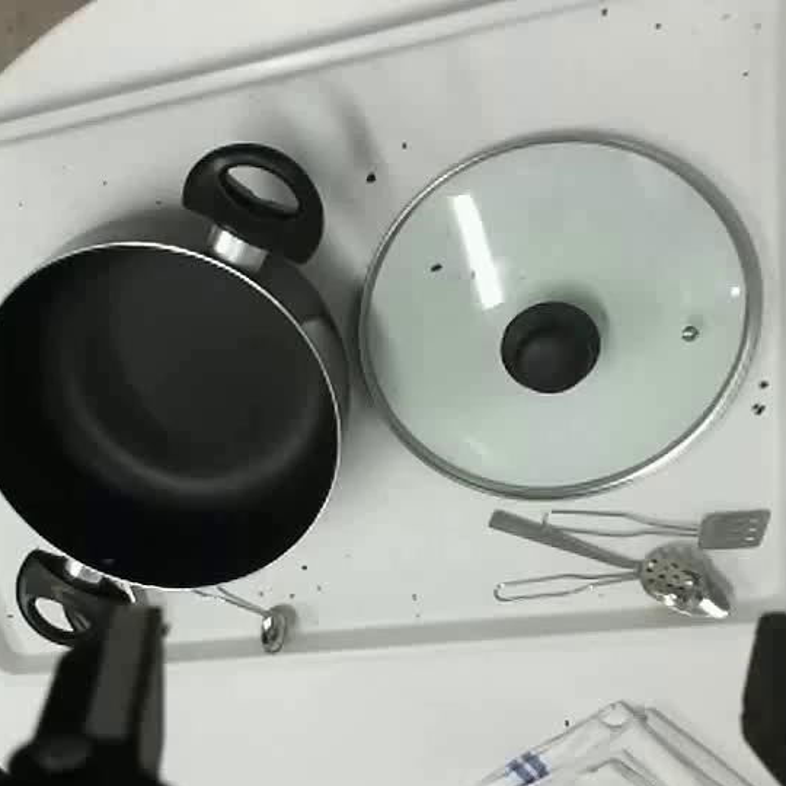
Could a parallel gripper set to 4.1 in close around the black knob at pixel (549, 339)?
yes
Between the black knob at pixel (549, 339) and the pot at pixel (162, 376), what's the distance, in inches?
Going straight from the black knob at pixel (549, 339) to the pot at pixel (162, 376) covers 11.1 in.
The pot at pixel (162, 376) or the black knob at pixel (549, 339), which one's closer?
Between the pot at pixel (162, 376) and the black knob at pixel (549, 339), the nearer to the camera turns out to be the black knob.
